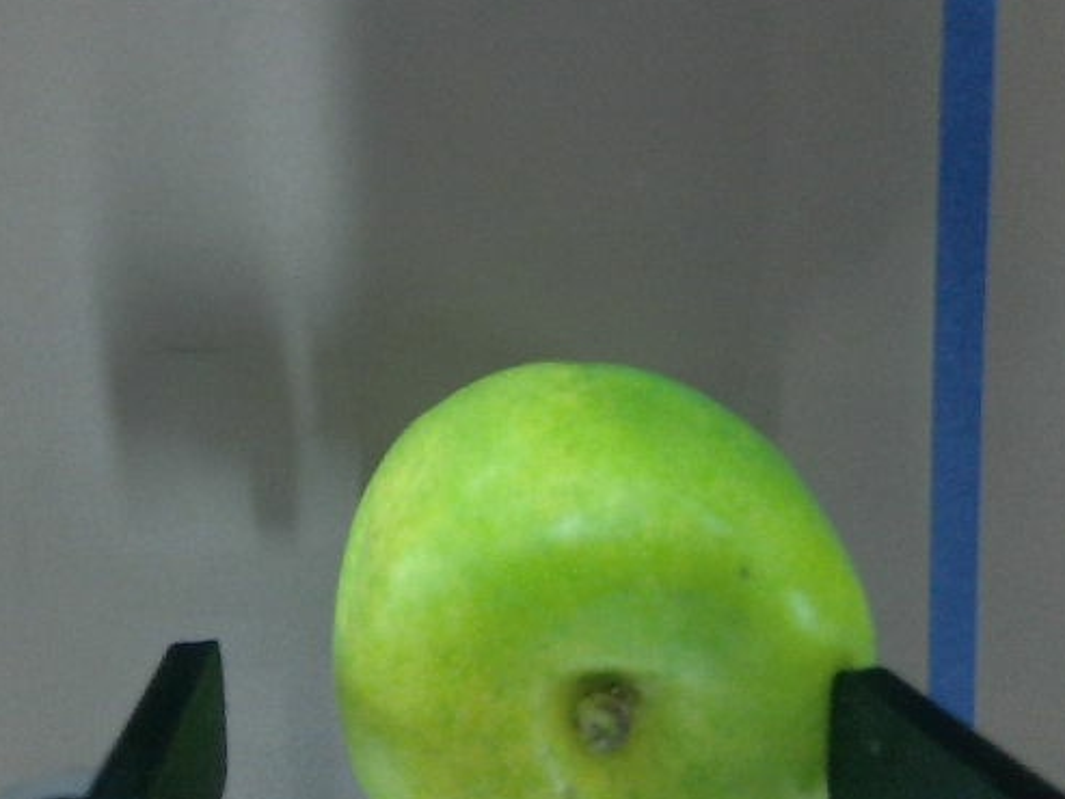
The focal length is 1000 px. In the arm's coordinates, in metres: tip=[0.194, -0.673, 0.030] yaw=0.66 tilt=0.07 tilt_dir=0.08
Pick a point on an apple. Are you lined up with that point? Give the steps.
Apple: pixel (603, 610)
Where the gripper would land: (522, 658)
Error right in the picture: about 0.007 m
Error up in the picture: about 0.022 m
Picture right, in the arm's axes = (cos(yaw), sin(yaw)) = (cos(0.66), sin(0.66)) = (0.790, 0.613)
Picture up, in the arm's axes = (-sin(yaw), cos(yaw)) = (-0.613, 0.790)
Move = error right * picture right + error up * picture up = 0.007 * (0.790, 0.613) + 0.022 * (-0.613, 0.790) = (-0.008, 0.022) m
Goal = tip + move = (0.194, -0.673) + (-0.008, 0.022) = (0.186, -0.651) m
Distance to move = sqrt((-0.008)^2 + 0.022^2) = 0.023 m
Lined up (within 0.02 m)? 0.023 >= 0.02, so no
